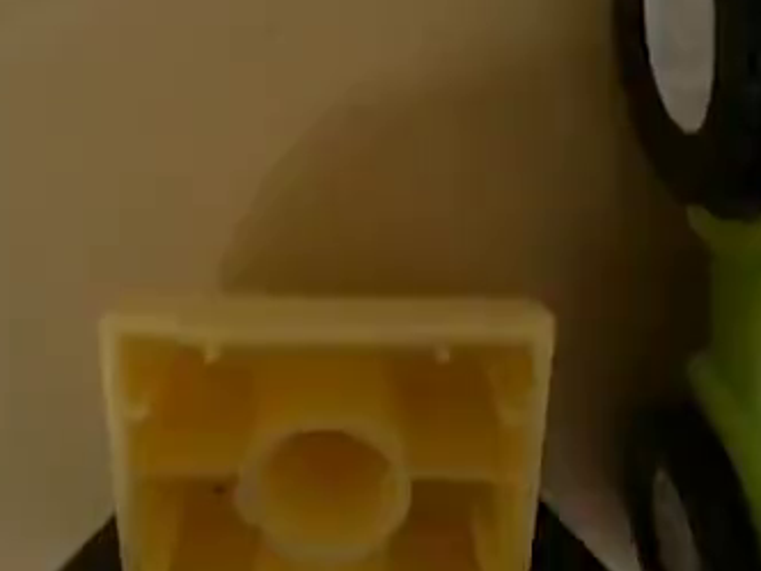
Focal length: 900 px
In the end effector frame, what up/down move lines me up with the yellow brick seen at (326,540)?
Up 2.0cm.
